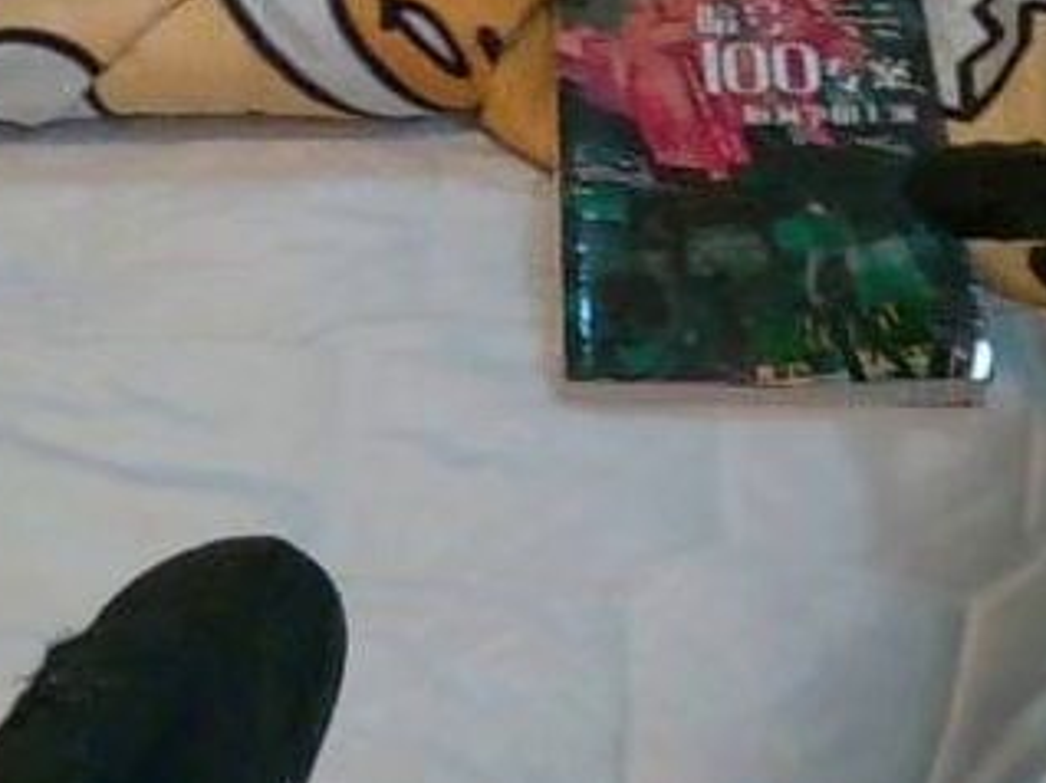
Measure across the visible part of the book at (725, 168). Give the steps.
True span ≈ 12.1 cm
Edges: (559, 173), (908, 164)
Span in pixels = √((908 - 559)² + (173 - 164)²) = 349 px
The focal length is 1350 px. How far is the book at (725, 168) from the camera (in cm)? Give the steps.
Distance from the camera = focal length × true span / span in pixels = 1350 × 12.1 / 349 = 46.8 cm
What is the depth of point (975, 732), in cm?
44.7
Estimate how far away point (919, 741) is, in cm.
42.8
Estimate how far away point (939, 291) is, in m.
0.450
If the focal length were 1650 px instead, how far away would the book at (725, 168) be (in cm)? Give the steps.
Distance from the camera = focal length × true span / span in pixels = 1650 × 12.1 / 349 = 57.2 cm
